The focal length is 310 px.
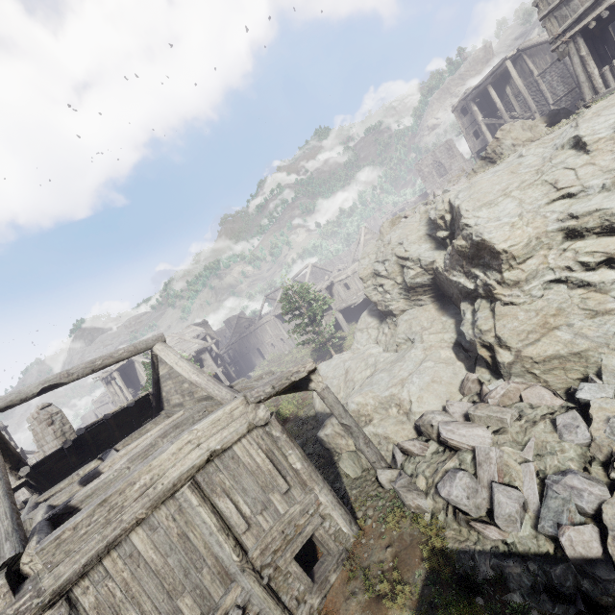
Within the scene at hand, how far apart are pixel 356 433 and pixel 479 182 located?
8963 millimetres

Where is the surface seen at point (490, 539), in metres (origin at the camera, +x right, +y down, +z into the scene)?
(3.52, 4.47, 5.92)

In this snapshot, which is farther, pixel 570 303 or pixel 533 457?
pixel 570 303

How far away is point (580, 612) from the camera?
15.1 feet

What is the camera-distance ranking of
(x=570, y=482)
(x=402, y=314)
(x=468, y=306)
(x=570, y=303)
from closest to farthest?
(x=570, y=482) < (x=570, y=303) < (x=468, y=306) < (x=402, y=314)

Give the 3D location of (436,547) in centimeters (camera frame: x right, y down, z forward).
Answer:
(279, 518, 664)

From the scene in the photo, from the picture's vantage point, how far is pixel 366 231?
3472 cm

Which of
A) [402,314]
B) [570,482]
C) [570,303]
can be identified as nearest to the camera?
[570,482]

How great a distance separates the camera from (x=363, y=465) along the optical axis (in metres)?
10.8

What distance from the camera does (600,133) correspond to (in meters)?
7.67

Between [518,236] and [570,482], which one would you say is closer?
[570,482]

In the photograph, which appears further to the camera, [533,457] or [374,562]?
[374,562]

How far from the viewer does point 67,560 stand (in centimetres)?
509

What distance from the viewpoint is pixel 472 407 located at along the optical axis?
26.0 feet

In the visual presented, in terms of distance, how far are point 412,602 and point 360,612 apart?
121 centimetres

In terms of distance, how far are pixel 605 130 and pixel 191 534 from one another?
13.3 m

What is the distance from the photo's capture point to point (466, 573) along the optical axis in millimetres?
5938

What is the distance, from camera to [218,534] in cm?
634

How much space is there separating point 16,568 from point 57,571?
0.82 metres

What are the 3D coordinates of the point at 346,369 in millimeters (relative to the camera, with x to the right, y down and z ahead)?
(2118, 3373, 16734)

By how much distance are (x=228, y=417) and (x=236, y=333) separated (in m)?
48.6

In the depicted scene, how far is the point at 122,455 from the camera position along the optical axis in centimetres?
947

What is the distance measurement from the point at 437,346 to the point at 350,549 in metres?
7.52
